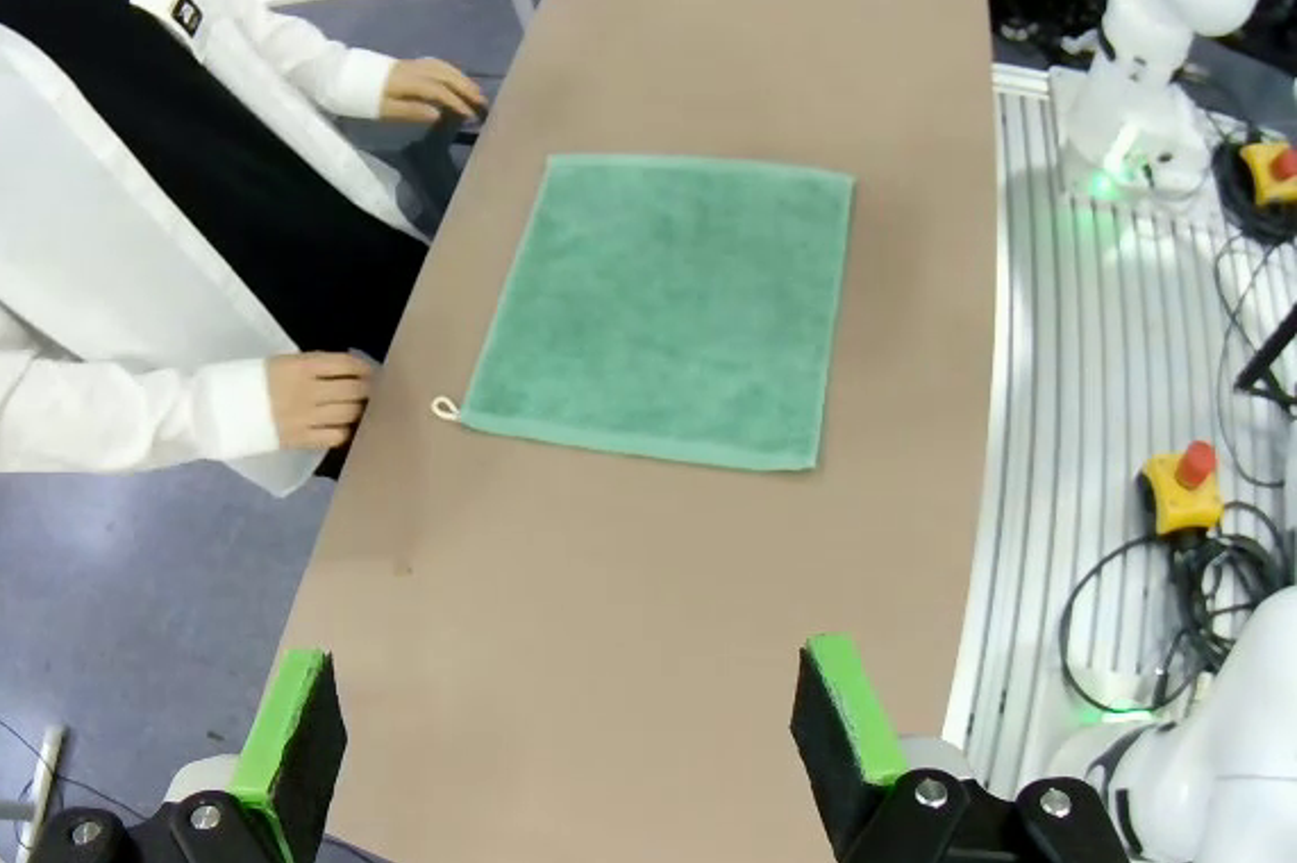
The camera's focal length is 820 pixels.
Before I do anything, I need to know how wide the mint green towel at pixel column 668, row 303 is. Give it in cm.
33
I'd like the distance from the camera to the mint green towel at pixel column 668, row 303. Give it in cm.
80
